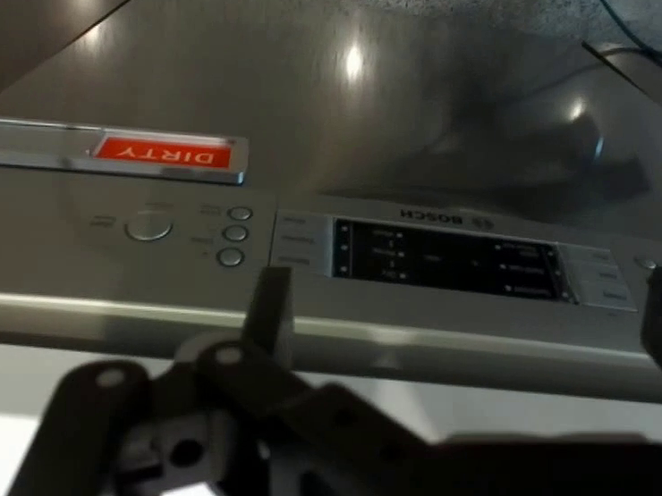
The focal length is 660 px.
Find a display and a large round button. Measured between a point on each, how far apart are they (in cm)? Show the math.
Display: at (450, 261), depth ≈ 32.4 cm
Large round button: at (148, 227), depth ≈ 31.3 cm
Gap in the image plane ≈ 14.7 cm
Depth gap = 32.4 - 31.3 = 1.1 cm
Total distance = √(gap in the image plane² + depth gap²) = √(14.7² + 1.1²) = 14.7 cm
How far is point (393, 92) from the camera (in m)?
0.58
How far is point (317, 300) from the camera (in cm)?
29.1
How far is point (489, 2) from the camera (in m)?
0.97
